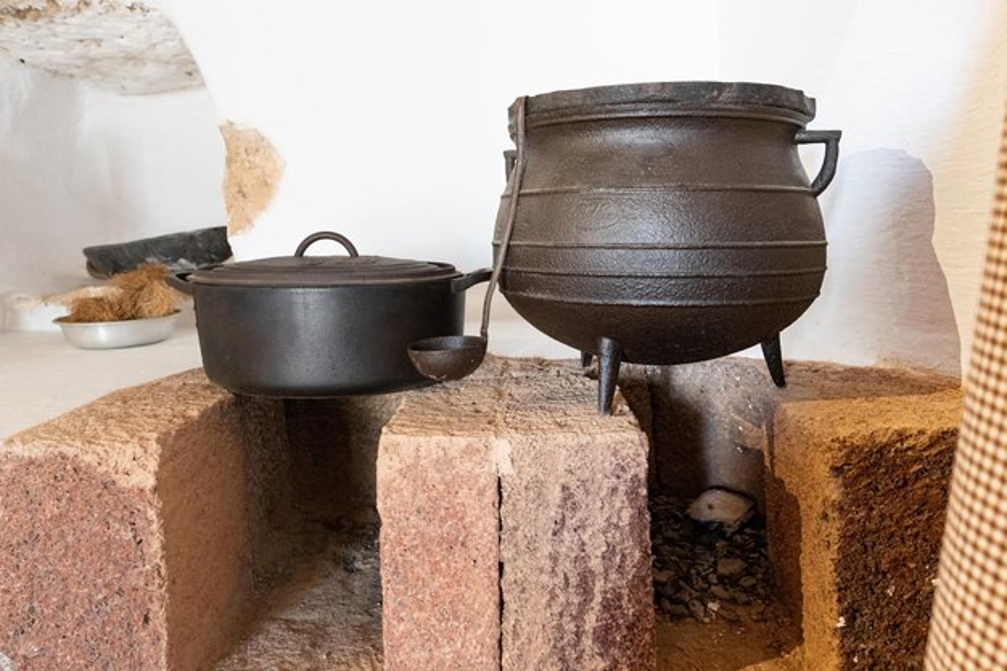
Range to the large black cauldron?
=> 98.1 centimetres.
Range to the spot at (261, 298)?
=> 110.1 centimetres.
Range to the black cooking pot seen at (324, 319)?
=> 110.4 centimetres.
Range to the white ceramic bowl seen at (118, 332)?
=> 167.0 centimetres.
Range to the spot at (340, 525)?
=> 150.0 centimetres.
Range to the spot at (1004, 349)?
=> 52.1 centimetres.
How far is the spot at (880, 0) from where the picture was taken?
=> 117.3 centimetres.
